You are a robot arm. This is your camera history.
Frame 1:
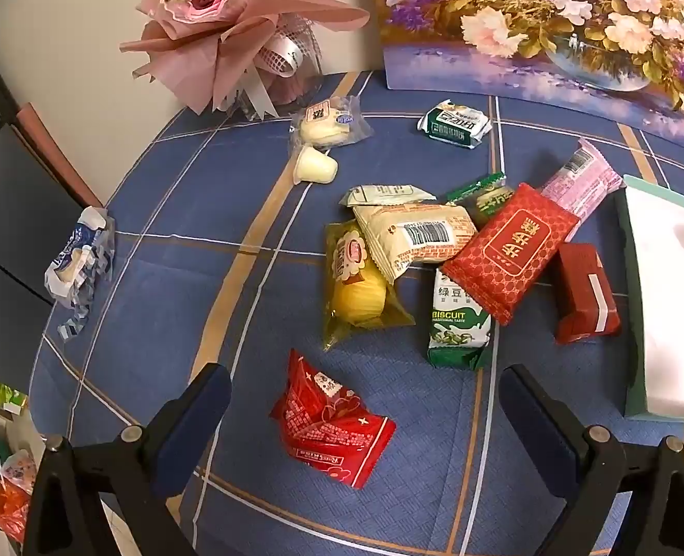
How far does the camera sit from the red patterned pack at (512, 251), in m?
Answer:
0.202
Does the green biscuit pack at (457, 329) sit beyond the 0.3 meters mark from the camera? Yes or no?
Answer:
No.
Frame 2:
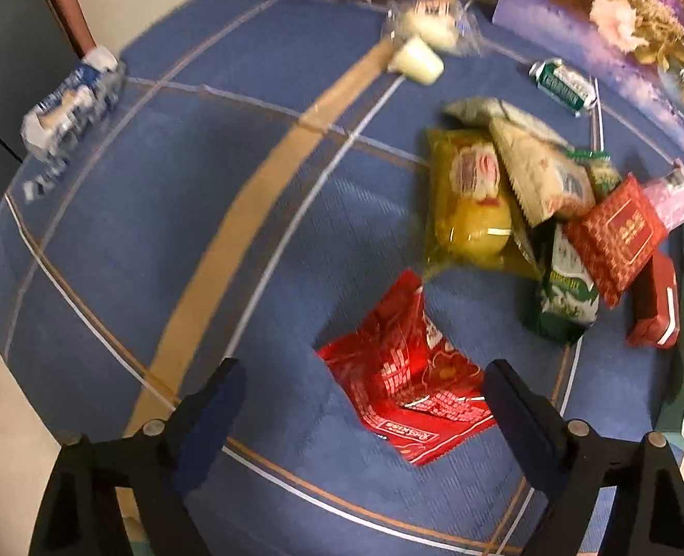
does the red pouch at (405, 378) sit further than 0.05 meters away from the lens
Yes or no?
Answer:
Yes.
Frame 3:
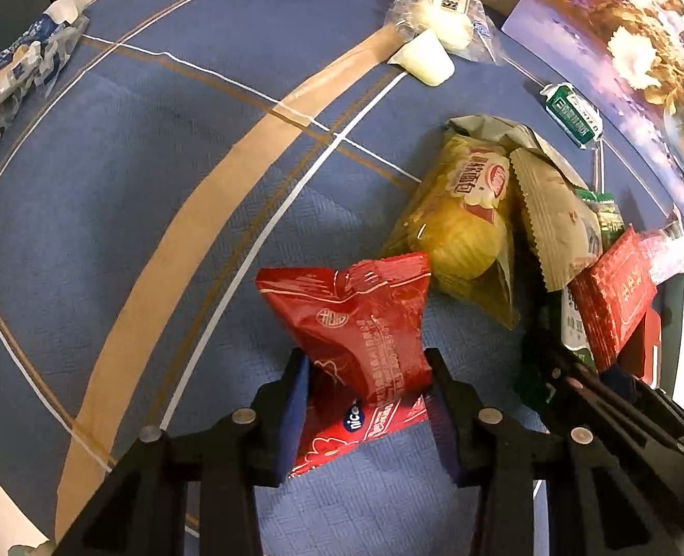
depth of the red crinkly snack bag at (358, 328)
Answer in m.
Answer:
0.099
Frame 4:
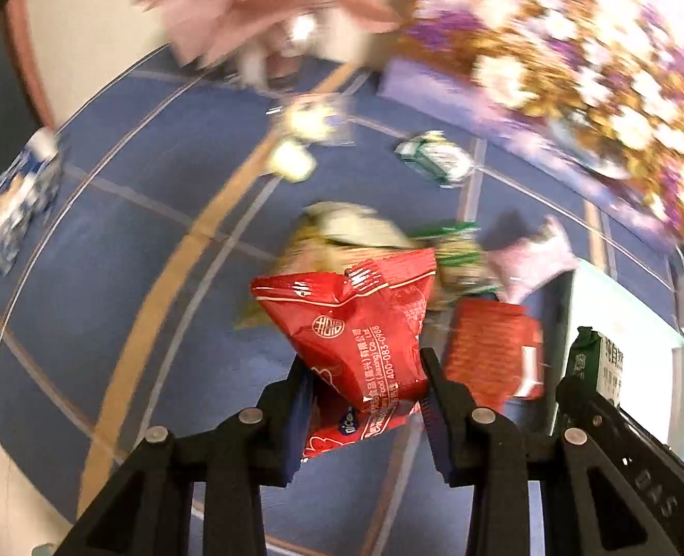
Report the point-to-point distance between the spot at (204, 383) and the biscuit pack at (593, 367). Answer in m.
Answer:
0.255
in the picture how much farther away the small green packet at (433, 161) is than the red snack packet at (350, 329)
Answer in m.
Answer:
0.216
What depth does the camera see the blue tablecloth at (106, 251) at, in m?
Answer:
0.255
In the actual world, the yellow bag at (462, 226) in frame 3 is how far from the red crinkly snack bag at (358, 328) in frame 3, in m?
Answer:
0.059
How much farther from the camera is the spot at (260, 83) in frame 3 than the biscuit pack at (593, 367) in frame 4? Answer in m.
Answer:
0.057
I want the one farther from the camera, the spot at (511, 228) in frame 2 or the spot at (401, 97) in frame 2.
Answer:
spot at (401, 97) in frame 2
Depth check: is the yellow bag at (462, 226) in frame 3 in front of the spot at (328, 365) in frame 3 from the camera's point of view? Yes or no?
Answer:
No.
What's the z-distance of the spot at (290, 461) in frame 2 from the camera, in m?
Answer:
0.150
